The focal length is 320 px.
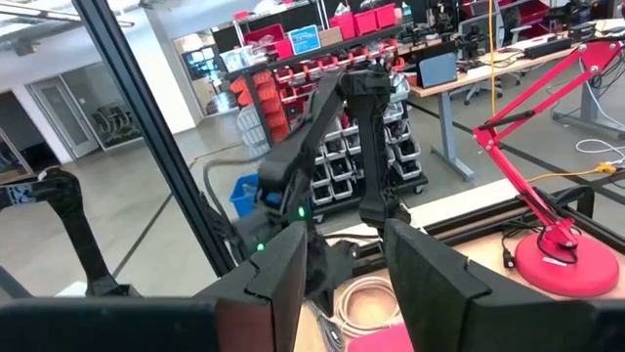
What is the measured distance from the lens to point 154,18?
486.1 centimetres

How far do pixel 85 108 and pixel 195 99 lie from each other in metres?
1.73

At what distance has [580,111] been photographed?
9.098 feet

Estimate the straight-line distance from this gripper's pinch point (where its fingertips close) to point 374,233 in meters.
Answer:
0.72

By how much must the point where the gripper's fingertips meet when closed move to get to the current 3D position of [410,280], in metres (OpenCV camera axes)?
(0.015, 0.008, -0.027)

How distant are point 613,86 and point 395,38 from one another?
8.472ft

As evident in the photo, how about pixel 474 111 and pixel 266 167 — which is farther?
pixel 474 111

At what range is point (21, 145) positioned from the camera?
195.54 inches

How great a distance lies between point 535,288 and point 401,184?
1.88 meters

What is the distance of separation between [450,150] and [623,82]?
81.47 inches

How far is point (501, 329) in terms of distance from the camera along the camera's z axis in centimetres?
4.9

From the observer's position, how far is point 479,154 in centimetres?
269.7

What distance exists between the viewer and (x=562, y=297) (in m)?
0.52

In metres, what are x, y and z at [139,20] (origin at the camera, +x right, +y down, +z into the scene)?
(-2.698, -2.430, 4.798)

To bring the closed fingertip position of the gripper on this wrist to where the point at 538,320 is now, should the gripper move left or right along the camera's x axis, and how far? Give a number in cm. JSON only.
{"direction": "right", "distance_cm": 2.0}

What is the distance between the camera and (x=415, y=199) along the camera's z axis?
2.35 m

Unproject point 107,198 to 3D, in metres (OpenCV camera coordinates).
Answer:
(-2.838, 0.296, 4.289)

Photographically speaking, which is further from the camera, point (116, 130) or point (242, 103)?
point (116, 130)

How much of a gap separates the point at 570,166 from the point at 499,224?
2116 millimetres

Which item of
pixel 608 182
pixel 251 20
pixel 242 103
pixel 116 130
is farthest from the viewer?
pixel 116 130

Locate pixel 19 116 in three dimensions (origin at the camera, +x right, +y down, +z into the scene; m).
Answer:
(-4.634, -0.952, 4.879)

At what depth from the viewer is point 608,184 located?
1.96 m

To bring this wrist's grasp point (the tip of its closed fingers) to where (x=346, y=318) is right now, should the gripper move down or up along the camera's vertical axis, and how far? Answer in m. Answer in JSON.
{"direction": "down", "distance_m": 0.248}

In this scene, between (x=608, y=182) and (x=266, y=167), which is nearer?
(x=266, y=167)

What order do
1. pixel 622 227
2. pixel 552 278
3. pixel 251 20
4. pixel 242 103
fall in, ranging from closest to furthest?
pixel 552 278, pixel 622 227, pixel 242 103, pixel 251 20

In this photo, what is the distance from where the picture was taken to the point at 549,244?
569mm

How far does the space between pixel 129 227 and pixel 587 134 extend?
4.35 meters
